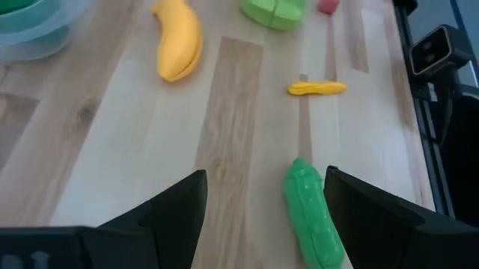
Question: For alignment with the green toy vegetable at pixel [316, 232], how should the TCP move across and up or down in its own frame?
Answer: 0.043m right and 0.067m down

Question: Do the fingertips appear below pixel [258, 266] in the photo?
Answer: no

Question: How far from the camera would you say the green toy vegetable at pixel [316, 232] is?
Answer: 0.172m

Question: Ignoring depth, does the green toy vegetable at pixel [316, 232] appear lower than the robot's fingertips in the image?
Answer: yes

